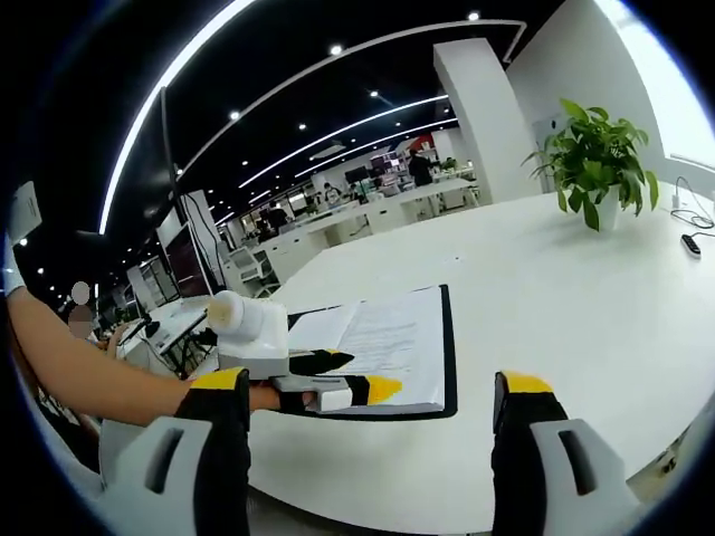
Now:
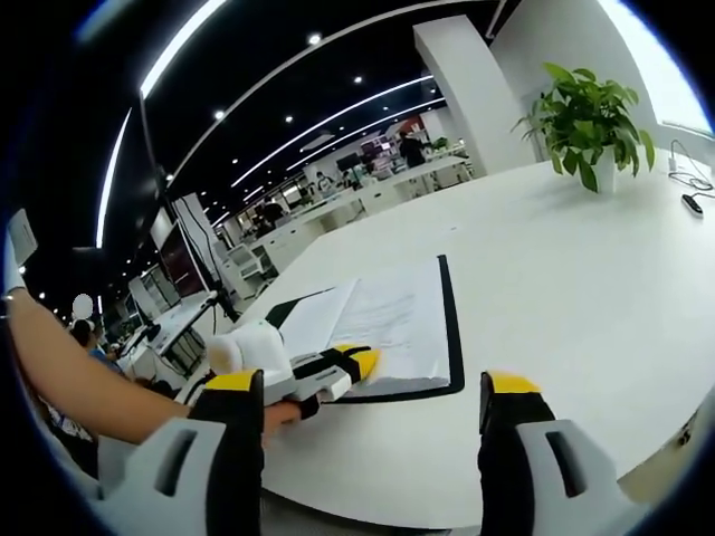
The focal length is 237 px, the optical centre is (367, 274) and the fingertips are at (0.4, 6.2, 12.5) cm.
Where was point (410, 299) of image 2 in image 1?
[412, 327]
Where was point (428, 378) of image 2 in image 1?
[429, 403]
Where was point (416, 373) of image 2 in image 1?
[415, 397]
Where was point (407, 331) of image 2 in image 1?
[408, 356]
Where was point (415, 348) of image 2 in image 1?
[414, 373]
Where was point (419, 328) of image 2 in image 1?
[419, 354]
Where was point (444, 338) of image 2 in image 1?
[441, 365]
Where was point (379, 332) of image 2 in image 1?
[381, 353]
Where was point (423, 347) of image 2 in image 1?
[422, 373]
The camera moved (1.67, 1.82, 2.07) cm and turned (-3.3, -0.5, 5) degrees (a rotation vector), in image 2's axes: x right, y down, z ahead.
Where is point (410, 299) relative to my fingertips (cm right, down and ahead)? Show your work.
Same point in image 1: (412, 327)
Lens distortion: small
Corrected for the turn = (412, 327) rotated by (3.3, 0.5, -5) degrees = (417, 309)
Parallax in y = 309 - 299 = 10 px
Pixels from centre = 309 - 274 = 35 px
Depth = (focal length × move down - pixels from centre × move ahead) / parallax = (237 × 1.82 - 35 × 2.07) / 10 = (431.34 - 72.45) / 10 = 358.89 / 10 = 35.9 cm
Right of the camera ≈ 6.7 cm
Down from the camera ≈ 4.0 cm
Offset = (right, down, depth) - fingertips = (6.7, 4.0, 35.9) - (0.4, 6.2, 12.5) = (6.3, -2.2, 23.4) cm
Between the fingers? no
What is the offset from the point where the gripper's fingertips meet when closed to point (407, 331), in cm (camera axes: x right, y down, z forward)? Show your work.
Same point in image 1: (408, 356)
Lens distortion: small
Corrected for the turn = (408, 356) rotated by (3.3, 0.5, -5) degrees = (416, 337)
Parallax in x = 416 - 407 = 9 px, too small to triangulate
Depth ≈ 30.5 cm
Right of the camera ≈ 5.3 cm
Down from the camera ≈ 7.6 cm
Offset = (right, down, depth) - fingertips = (5.3, 7.6, 30.5) - (0.4, 6.2, 12.5) = (4.9, 1.4, 18.0) cm
Between the fingers? no
